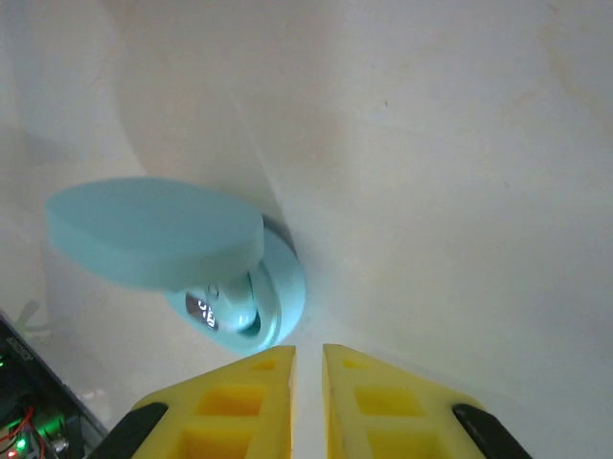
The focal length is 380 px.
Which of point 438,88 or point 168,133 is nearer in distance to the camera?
point 438,88

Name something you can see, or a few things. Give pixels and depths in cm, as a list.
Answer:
- lid (154, 234): 7.9 cm
- open blue case (288, 288): 10.4 cm

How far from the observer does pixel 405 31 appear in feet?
0.263

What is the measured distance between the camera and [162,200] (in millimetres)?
93

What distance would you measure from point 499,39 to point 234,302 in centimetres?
8.4

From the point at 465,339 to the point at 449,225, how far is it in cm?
2.8

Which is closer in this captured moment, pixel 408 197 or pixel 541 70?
pixel 541 70

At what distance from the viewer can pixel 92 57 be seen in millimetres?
158

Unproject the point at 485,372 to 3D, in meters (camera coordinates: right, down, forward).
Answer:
(0.042, 0.033, 0.087)

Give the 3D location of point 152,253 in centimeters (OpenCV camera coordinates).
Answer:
(-3.0, 0.5, 7.3)

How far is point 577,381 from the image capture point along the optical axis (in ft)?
0.248

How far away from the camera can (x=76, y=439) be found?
29.0 centimetres

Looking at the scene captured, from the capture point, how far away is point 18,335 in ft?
1.130

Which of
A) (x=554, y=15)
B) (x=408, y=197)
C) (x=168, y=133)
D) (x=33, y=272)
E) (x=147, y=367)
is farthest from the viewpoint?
(x=33, y=272)

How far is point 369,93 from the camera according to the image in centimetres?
8.8

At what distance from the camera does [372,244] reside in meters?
0.097

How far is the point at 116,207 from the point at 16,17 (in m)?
0.180

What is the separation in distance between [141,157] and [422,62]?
11.7cm
